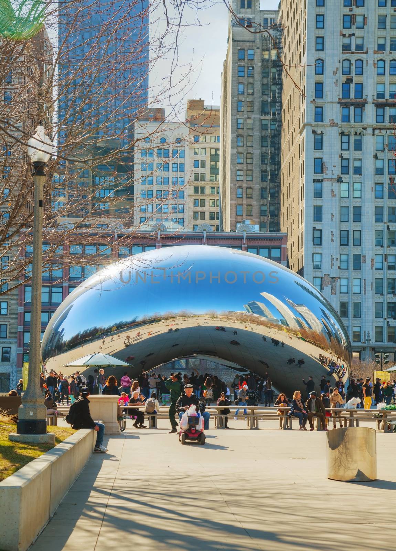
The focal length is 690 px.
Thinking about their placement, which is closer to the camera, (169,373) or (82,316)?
(82,316)

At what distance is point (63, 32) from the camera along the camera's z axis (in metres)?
12.9

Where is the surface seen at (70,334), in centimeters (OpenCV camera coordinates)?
(-510, 236, 2758)

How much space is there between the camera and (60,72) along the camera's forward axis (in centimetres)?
1253

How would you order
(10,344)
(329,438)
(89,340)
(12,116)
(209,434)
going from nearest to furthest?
(329,438)
(12,116)
(209,434)
(89,340)
(10,344)

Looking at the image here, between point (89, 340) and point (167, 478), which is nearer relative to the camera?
point (167, 478)

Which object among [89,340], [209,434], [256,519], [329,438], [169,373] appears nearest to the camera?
[256,519]

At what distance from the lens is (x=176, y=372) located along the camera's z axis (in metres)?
65.0

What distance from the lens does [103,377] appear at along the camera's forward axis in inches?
1142

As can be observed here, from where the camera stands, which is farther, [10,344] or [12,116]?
[10,344]

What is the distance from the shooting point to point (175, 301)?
27953mm

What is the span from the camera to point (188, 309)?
27.8 meters

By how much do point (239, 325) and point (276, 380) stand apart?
11.6 feet

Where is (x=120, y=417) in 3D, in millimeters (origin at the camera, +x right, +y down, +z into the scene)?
(-2104, 3867, 18766)

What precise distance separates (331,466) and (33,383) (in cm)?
454

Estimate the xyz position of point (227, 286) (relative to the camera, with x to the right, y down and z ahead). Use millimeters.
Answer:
(1223, 443, 28203)

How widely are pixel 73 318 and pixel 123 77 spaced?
16.6 meters

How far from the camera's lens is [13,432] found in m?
11.2

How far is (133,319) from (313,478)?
1765 cm

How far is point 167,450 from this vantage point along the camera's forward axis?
46.8 ft

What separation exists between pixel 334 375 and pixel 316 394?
748 centimetres

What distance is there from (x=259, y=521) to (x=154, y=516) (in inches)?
43.9

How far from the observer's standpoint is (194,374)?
114 ft
